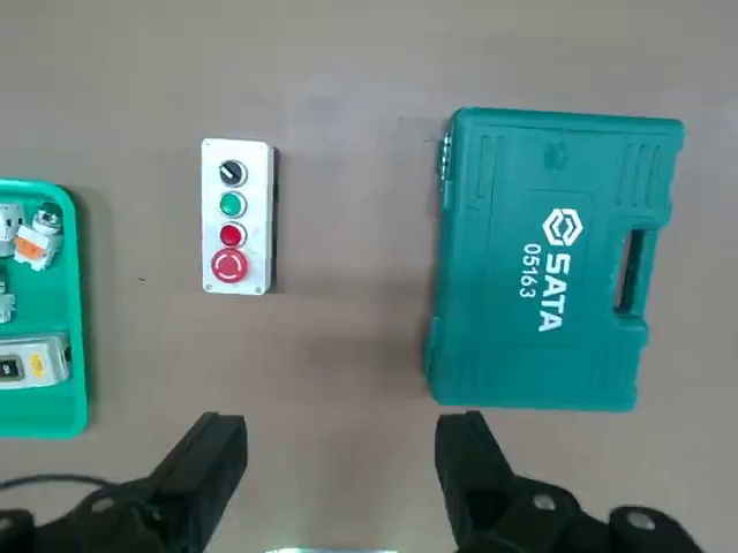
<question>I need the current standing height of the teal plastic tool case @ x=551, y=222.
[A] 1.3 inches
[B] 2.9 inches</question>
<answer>B</answer>
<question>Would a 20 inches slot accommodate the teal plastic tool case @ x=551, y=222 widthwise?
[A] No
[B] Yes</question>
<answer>B</answer>
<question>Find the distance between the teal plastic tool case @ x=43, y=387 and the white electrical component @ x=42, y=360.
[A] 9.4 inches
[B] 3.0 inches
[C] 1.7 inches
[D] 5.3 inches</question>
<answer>B</answer>
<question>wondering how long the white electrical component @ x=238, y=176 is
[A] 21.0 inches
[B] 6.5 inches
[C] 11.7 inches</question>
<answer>B</answer>
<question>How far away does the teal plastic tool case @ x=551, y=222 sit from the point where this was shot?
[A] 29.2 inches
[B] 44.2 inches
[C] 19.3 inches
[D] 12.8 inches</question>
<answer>C</answer>
